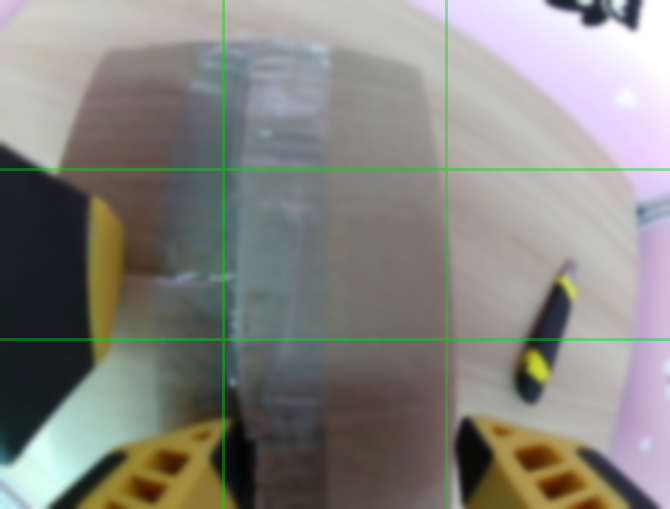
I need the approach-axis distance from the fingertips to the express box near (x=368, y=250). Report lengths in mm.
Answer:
34 mm
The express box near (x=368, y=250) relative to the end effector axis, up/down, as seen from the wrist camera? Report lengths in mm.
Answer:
42 mm up
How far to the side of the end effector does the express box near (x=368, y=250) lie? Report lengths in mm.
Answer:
4 mm to the right
